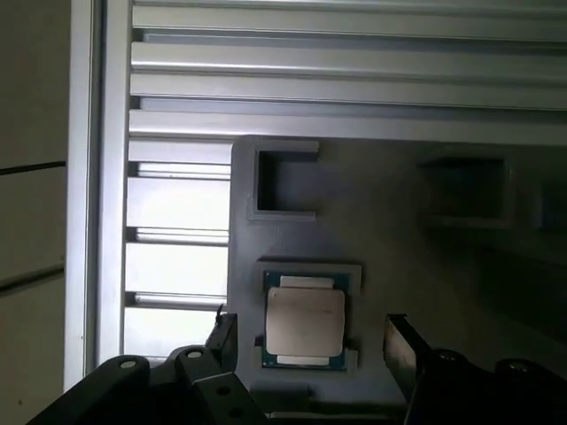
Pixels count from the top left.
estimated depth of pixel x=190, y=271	21.2 cm
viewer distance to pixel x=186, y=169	21.0 cm
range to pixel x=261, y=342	20.0 cm
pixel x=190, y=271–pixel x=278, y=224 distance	6.2 cm
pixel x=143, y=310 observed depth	21.3 cm
